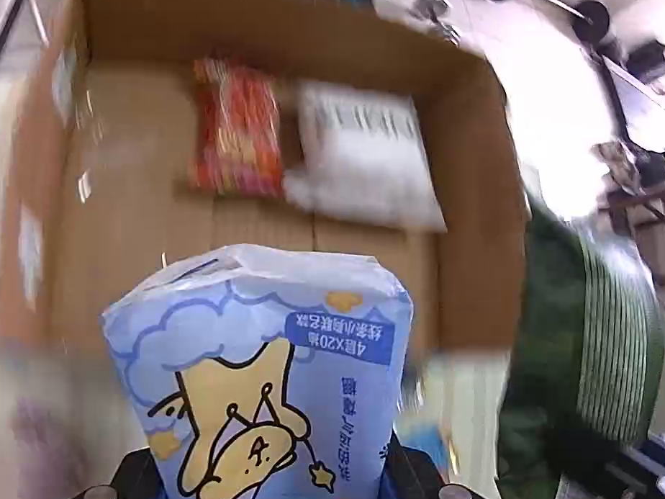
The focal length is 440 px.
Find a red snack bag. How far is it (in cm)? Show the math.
Location: (240, 158)
Opposite edges: (199, 126), (278, 128)
Size in pixels = √((278 - 199)² + (128 - 126)²) = 79 px
Physical size ≈ 5.8 cm
Depth = focal length · physical size / size in pixels = 440 · 5.8 / 79 = 32.3 cm
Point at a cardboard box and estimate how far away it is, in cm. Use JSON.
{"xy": [100, 207], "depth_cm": 29.8}
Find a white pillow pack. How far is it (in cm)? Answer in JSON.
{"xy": [368, 171], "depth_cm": 29.9}
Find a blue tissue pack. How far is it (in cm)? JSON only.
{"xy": [260, 363], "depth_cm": 8.6}
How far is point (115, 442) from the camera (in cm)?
29.3
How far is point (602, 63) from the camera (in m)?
1.722
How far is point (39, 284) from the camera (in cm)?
25.1
